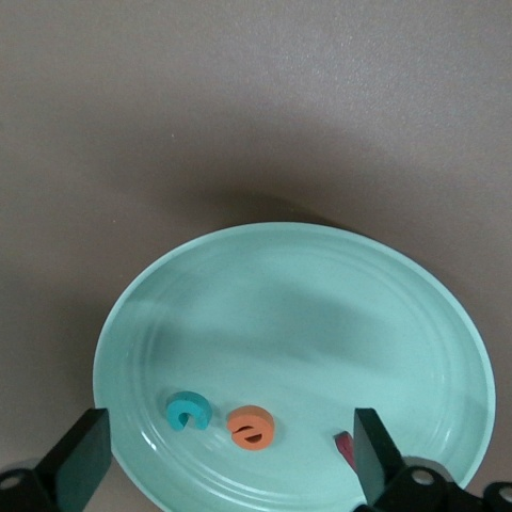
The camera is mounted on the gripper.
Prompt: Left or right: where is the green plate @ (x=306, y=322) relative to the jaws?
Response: right

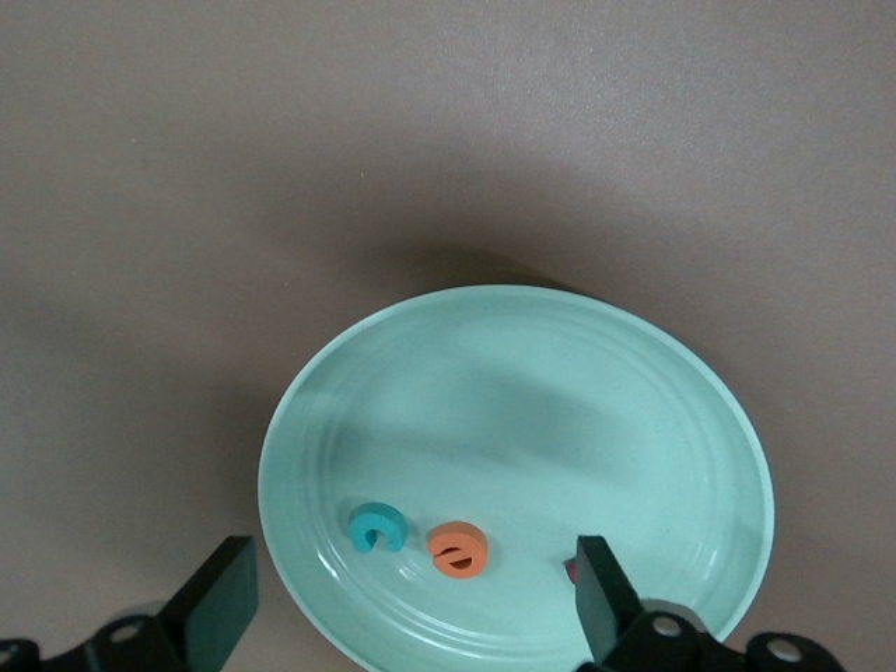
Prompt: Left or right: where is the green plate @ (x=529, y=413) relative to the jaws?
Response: right

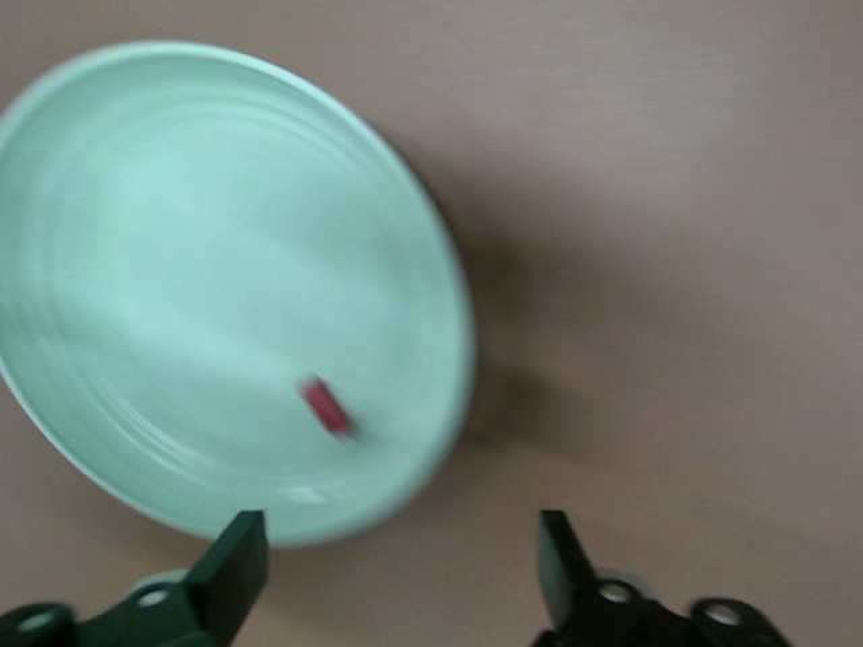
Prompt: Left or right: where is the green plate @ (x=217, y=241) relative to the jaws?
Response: left

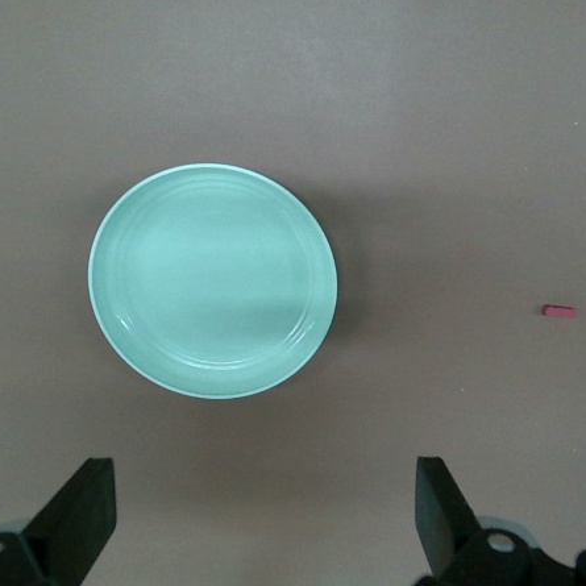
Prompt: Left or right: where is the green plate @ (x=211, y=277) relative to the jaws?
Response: left

